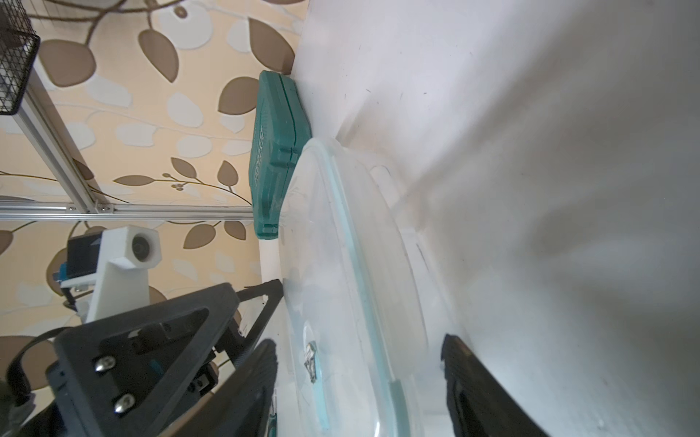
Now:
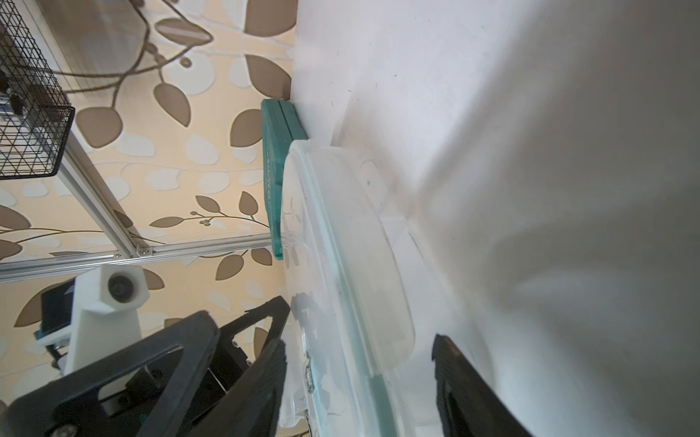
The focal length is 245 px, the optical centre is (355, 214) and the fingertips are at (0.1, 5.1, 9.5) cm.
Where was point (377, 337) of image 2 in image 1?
[396, 345]
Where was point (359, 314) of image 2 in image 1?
[384, 325]
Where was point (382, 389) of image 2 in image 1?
[400, 393]
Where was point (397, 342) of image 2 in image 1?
[413, 349]
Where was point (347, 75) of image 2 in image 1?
[362, 70]
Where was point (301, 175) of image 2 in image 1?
[325, 176]
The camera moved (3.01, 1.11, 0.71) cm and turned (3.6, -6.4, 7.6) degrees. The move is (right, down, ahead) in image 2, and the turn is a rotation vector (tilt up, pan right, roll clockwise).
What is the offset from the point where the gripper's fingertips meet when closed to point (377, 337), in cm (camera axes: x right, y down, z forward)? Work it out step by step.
Same point in image 1: (396, 345)
Lens distortion: small
Corrected for the turn = (396, 345) rotated by (-3.6, 6.4, -7.6) degrees = (446, 361)
Shift in x = 446 - 377 = 69 px
Pixels from centre = 446 - 355 = 91 px
Depth = (focal length * move right - pixels from centre * move ahead) / shift = (245 * 3.01 - 91 * 0.71) / 69 = (737.45 - 64.61) / 69 = 672.84 / 69 = 9.8 cm
Right of the camera ~ 0.9 cm
Down from the camera ~ 4.6 cm
Offset = (right, down, depth) - fingertips = (0.9, 4.6, 9.8) - (0.1, 5.1, 9.5) = (0.8, -0.5, 0.3) cm
Would closing now pinch that exact spot? yes
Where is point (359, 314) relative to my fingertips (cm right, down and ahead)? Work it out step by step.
Same point in image 1: (384, 325)
Lens distortion: small
Corrected for the turn = (384, 325) rotated by (-3.6, 6.4, -7.6) degrees = (430, 340)
Shift in x = 430 - 359 = 71 px
Pixels from centre = 430 - 355 = 75 px
Depth = (focal length * move right - pixels from centre * move ahead) / shift = (245 * 3.01 - 75 * 0.71) / 71 = (737.45 - 53.25) / 71 = 684.2 / 71 = 9.6 cm
Right of the camera ~ 0.2 cm
Down from the camera ~ 3.7 cm
Offset = (right, down, depth) - fingertips = (0.2, 3.7, 9.6) - (0.1, 5.1, 9.5) = (0.1, -1.4, 0.1) cm
Would closing now pinch that exact spot? maybe
